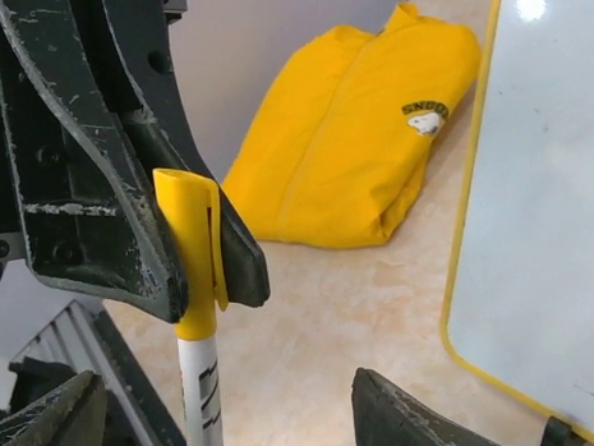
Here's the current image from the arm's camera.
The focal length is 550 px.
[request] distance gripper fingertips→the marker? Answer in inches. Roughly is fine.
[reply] approximately 2 in
